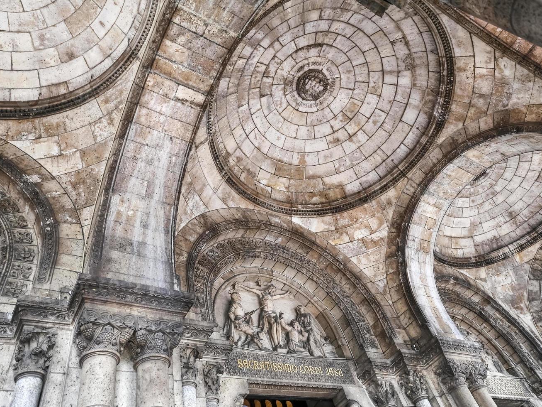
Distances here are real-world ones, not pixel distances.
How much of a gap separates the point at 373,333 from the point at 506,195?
5342 millimetres

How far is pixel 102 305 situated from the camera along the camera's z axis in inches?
177

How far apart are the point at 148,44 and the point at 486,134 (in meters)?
6.31

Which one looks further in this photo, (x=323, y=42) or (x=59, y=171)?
(x=323, y=42)

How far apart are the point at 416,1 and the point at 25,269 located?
23.8 ft

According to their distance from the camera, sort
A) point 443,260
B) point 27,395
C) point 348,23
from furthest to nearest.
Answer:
point 443,260
point 348,23
point 27,395

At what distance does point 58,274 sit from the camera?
5.44 meters

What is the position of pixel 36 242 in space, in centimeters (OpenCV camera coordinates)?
(-334, 56, 584)

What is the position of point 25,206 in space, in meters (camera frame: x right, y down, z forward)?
(-3.58, 0.04, 5.95)

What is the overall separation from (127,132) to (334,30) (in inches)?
169

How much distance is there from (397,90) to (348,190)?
2.31 meters

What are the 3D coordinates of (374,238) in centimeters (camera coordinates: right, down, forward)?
(226, 76, 871)

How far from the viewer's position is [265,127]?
330 inches

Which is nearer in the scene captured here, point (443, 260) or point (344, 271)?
point (344, 271)

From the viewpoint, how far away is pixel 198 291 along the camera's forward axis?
6.64m

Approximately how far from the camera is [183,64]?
19.8ft

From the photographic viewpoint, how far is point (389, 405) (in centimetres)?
689

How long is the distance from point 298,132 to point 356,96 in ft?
4.63

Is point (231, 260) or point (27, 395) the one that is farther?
point (231, 260)

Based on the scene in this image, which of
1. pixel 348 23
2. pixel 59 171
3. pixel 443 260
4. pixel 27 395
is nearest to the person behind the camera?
pixel 27 395

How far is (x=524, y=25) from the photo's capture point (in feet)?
7.81

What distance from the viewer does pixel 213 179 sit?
297 inches

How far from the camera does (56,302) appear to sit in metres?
4.99
